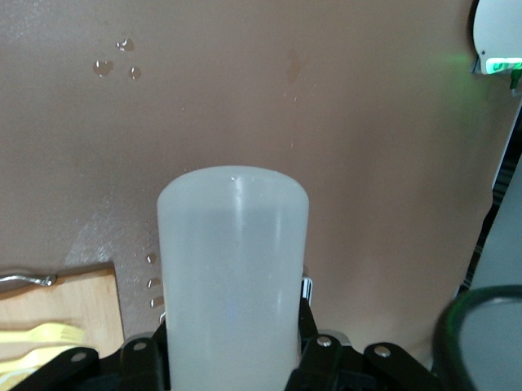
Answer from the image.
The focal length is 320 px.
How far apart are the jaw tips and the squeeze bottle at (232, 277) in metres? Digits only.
0.056
